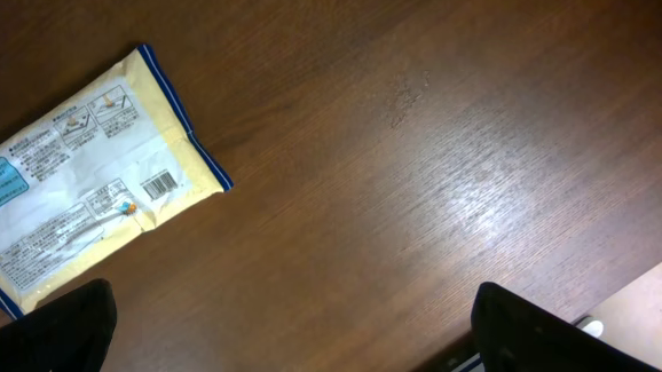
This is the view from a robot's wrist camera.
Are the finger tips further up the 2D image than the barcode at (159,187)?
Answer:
No.
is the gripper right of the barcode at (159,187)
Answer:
yes
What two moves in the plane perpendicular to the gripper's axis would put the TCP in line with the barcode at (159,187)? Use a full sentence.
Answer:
It's 11.2 centimeters to the left and 7.5 centimeters down in the gripper's frame.
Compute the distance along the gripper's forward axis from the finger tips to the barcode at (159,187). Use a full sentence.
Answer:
Along the tool axis, the barcode at (159,187) sits beyond the tool tip by 20.2 centimeters.
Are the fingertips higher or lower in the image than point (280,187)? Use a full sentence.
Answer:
In the image, the fingertips appear lower than point (280,187).
